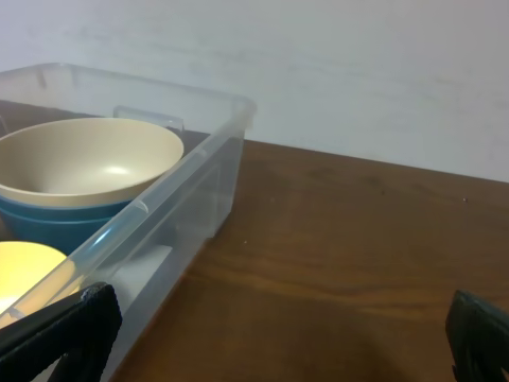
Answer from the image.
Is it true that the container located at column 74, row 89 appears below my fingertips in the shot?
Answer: No.
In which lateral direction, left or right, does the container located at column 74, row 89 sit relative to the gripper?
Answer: Left, I think.
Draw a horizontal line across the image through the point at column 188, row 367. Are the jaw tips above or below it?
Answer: In the image, the jaw tips are above the point at column 188, row 367.
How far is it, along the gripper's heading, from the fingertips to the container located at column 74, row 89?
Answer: Approximately 36.2 centimeters.
